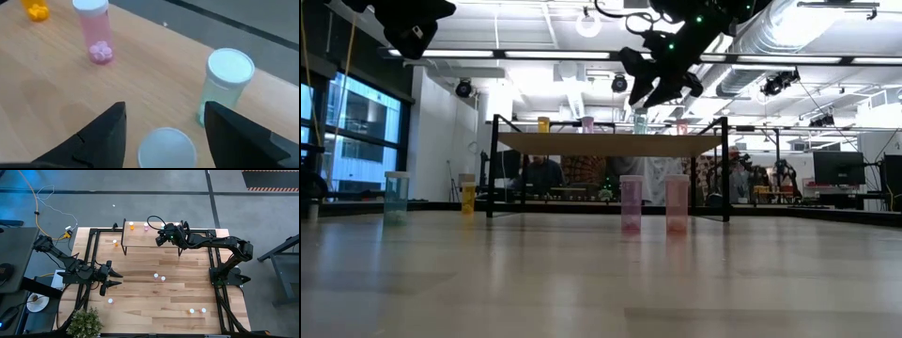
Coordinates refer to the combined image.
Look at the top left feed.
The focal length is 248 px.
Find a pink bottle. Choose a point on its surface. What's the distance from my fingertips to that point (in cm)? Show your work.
Where the fingertips would meet: at (170, 110), depth ≈ 10.9 cm
Pink bottle: at (94, 26), depth ≈ 19.5 cm
Ahead = object depth − fingertip depth = 19.5 − 10.9 = 8.6 cm
Right of the fingertips ≈ -5.2 cm
Down from the fingertips ≈ -5.2 cm
Total distance = √(ahead² + right² + down²) = √(8.6² + (-5.2)² + (-5.2)²) = 11.3 cm
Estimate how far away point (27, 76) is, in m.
0.22
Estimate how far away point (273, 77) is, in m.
0.21
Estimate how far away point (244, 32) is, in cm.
172.6
